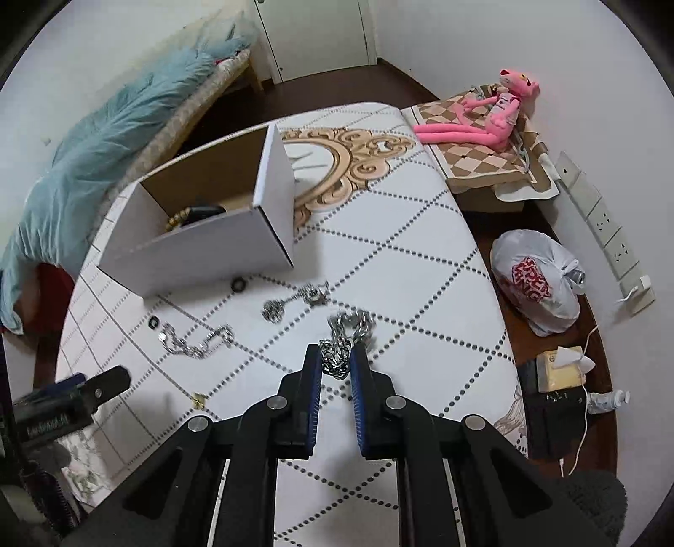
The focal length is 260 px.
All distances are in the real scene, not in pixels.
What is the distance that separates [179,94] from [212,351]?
946 millimetres

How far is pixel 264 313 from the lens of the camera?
18.9 cm

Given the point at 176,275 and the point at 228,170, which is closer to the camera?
the point at 176,275

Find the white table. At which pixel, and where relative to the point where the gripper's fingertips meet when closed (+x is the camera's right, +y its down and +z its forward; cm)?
(400, 261), offset (4.8, -5.5, 6.0)

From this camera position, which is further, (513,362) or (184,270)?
(184,270)

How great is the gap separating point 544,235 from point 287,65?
7.478 feet

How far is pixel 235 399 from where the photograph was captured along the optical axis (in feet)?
0.529

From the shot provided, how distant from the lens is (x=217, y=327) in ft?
0.627

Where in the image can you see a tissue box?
[560, 370]

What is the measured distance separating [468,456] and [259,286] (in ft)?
0.601

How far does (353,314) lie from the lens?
0.567 ft

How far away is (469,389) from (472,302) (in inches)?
2.40

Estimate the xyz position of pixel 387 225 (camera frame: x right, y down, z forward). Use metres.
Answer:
(0.043, -0.050, 0.208)

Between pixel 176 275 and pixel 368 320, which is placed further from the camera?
pixel 176 275

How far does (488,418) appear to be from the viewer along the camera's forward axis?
0.126 m

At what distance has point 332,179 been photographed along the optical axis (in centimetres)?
24.7

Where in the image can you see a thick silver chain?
(343, 336)

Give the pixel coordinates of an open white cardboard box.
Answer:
[202, 240]

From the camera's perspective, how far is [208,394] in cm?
16.5

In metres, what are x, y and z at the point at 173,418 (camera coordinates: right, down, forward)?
(-0.129, 0.106, 0.159)

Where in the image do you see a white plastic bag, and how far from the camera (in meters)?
(535, 282), 0.418 meters

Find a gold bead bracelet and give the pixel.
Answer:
(177, 219)

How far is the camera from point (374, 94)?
1291 millimetres
